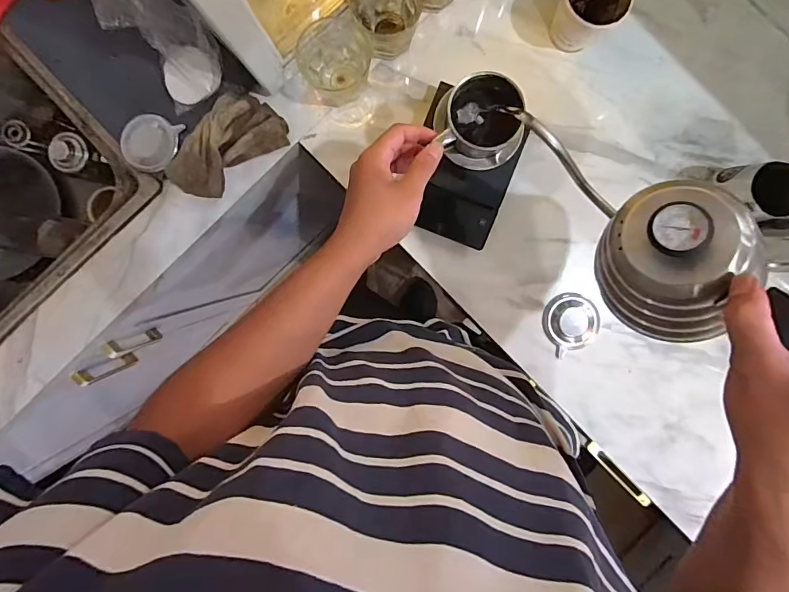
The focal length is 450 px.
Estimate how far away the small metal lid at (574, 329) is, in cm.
59.5
